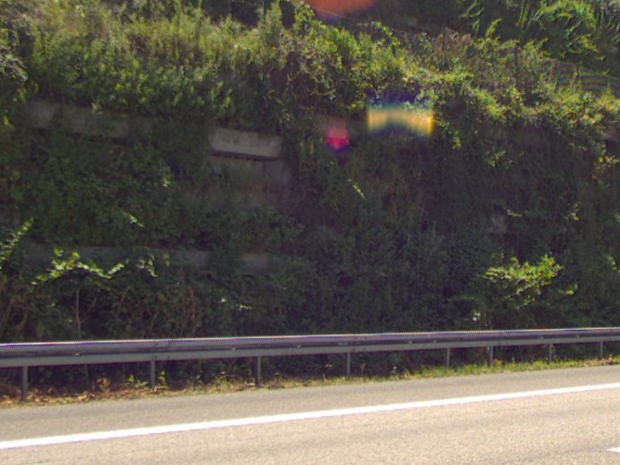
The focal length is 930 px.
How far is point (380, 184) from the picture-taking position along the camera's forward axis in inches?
860

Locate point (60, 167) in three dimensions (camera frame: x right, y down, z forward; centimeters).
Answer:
(-437, -108, 1664)

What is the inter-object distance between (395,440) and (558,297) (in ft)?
53.2

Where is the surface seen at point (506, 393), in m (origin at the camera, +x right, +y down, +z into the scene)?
(2.94, 2.31, 13.72)

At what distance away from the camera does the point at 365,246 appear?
2090cm

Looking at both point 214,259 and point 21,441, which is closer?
point 21,441

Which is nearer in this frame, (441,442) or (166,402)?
(441,442)

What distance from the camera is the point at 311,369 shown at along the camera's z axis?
18368 millimetres

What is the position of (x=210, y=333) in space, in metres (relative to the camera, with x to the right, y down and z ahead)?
(-1.83, 1.83, 17.38)

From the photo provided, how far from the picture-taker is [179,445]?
29.3 ft

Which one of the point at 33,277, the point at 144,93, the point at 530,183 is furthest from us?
the point at 530,183

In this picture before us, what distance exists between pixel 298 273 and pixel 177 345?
5.47 metres

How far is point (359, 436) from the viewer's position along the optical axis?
31.3 ft

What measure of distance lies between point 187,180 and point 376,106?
18.1 ft

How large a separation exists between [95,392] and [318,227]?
7.87 m

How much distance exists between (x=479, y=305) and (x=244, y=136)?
6.48 metres

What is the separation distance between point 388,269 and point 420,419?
395 inches

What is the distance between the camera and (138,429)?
10.2 metres

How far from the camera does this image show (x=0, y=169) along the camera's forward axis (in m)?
16.2

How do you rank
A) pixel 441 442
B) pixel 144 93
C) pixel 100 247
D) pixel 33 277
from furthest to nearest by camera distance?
1. pixel 144 93
2. pixel 100 247
3. pixel 33 277
4. pixel 441 442

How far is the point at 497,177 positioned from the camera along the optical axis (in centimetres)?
2442

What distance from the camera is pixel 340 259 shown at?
794 inches

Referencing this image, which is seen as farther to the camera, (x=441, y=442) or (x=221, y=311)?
(x=221, y=311)
